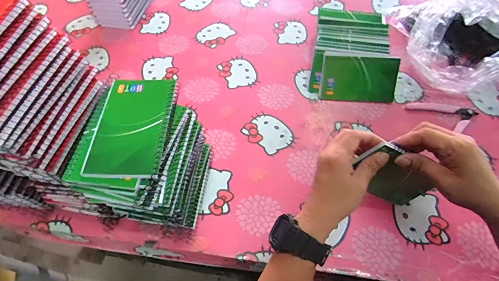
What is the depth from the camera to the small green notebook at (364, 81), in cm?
55.2
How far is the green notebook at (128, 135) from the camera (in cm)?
34.6
